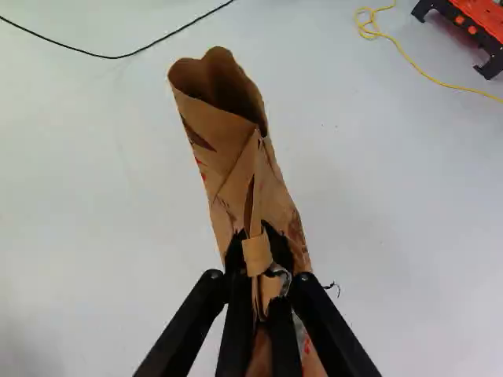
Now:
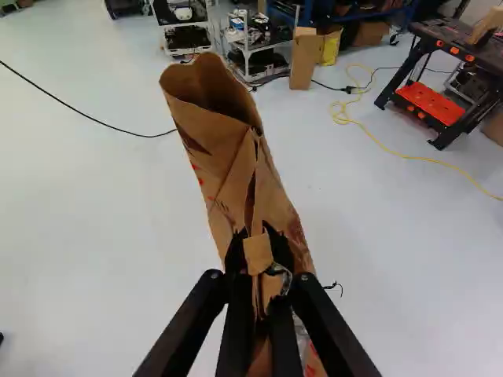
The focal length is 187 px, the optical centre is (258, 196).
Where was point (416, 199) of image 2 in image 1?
[456, 139]
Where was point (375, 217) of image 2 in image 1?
[403, 161]
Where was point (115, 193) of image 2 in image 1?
[77, 135]
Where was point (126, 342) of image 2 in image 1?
[110, 304]
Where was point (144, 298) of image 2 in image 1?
[125, 257]
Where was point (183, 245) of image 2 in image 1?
[166, 197]
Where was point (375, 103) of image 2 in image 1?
[413, 12]
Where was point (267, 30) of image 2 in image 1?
out of view
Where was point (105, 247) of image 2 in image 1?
[73, 200]
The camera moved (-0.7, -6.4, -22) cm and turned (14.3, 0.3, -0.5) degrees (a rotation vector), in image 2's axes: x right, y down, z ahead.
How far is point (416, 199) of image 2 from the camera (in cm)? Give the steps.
Same point in image 1: (456, 139)
Lens distortion: too large to triangulate
Estimated depth ≈ 124.7 cm
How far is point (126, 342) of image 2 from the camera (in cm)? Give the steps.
Same point in image 1: (110, 304)
Lens distortion: small
With the camera's turn undone = (110, 304) rotated by (-14.3, -0.3, 0.5) degrees = (76, 378)
Disparity in x = 76 − 126 = -50 px
Pixels from centre = 76 − 258 = -182 px
Depth = (focal length × move right − pixels from centre × move ahead) / disparity = (187 × (-0.7) − (-182) × (-22)) / (-50) = (-130.9 − 4004) / (-50) = -4134.9 / (-50) = 82.7 cm
